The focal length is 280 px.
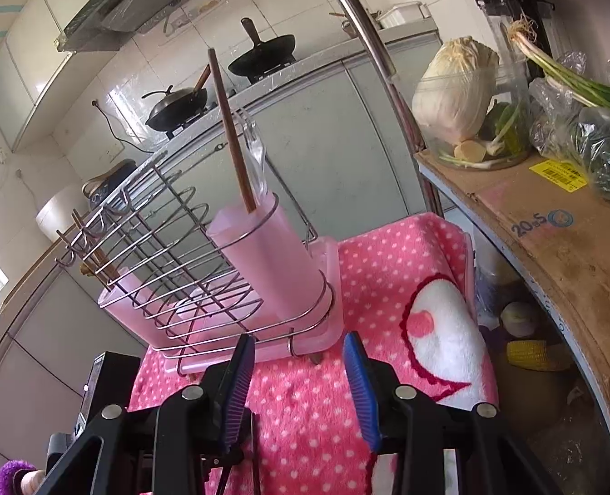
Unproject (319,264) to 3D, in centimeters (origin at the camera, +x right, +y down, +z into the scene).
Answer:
(1.7, 2.0, 33.7)

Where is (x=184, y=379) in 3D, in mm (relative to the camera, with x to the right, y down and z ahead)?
(-174, 188, 342)

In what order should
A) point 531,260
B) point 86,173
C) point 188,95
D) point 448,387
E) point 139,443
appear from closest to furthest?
point 139,443
point 448,387
point 531,260
point 188,95
point 86,173

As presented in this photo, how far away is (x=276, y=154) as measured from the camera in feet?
3.135

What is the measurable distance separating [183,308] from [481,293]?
24.44 inches

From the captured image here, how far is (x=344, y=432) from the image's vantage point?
19.6 centimetres

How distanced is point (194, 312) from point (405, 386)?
14.35 inches

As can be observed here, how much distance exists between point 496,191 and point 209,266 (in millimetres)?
1175

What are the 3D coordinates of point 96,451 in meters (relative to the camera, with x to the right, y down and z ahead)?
(-0.055, 0.052, 0.042)

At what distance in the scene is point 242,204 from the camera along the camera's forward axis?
0.716 feet

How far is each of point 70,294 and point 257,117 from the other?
0.931 m

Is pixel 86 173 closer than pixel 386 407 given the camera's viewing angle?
No

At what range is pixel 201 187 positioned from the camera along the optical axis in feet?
3.323

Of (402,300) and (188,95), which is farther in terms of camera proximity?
(188,95)

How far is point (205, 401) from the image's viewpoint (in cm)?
7.0

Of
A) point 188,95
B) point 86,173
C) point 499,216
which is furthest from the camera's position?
point 86,173

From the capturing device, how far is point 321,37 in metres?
1.137

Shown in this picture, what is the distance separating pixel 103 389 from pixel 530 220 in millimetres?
407

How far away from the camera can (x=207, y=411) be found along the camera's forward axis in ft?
0.222

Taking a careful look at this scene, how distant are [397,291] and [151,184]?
104.9cm

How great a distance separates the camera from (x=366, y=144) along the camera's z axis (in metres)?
0.937

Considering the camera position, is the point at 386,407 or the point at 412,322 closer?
the point at 386,407

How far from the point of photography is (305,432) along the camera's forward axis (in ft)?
0.692
